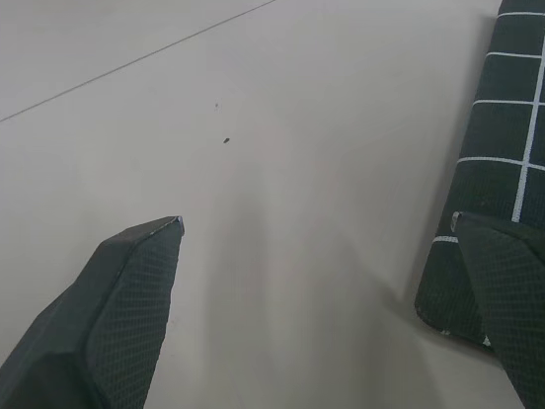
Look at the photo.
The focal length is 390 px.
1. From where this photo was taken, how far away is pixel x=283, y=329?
The depth is 121mm.
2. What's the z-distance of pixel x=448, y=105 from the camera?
About 197mm.
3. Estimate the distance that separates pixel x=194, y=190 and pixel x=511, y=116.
Looks like 135mm.
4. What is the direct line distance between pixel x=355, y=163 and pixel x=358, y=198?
The distance is about 21mm.
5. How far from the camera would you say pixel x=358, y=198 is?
Estimated at 157mm.
